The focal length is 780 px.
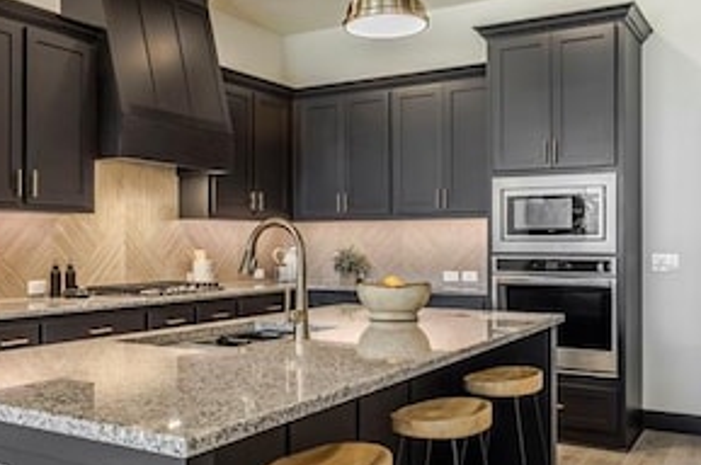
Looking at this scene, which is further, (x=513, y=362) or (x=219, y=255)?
(x=219, y=255)

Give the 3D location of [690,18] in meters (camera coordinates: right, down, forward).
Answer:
(2.20, -1.40, 5.20)

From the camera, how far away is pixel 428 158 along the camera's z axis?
19.1 feet

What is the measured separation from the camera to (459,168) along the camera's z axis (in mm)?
5696

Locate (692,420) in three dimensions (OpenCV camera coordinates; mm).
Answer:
(2210, 1221, 5155)

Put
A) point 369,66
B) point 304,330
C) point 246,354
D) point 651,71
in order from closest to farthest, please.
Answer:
1. point 246,354
2. point 304,330
3. point 651,71
4. point 369,66

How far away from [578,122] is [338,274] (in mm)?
2344

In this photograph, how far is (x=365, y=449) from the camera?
2.04 meters

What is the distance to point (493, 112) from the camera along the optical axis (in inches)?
203

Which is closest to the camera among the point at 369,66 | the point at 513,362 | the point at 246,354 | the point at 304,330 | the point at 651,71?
the point at 246,354

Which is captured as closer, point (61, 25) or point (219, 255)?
point (61, 25)

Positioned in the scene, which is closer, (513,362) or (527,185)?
(513,362)

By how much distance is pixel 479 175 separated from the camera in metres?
5.63

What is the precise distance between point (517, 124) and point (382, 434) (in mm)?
2766

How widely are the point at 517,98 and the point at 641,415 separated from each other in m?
2.24

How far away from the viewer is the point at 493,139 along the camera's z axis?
515 cm

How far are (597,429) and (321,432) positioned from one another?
2.80m

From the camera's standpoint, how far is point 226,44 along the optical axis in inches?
244

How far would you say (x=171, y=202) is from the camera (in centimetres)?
555

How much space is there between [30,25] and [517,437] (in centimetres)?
324

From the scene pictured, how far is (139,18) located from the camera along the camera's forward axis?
15.7ft

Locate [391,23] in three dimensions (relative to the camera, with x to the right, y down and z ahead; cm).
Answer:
(17, -86, 323)

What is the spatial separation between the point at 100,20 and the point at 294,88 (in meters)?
2.17
